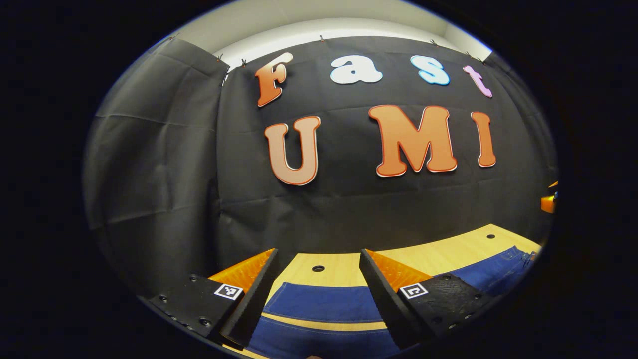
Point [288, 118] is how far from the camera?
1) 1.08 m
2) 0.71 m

2

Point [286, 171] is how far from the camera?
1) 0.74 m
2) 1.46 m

1

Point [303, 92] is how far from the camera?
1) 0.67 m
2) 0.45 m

1

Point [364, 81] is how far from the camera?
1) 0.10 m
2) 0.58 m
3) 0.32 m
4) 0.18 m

2

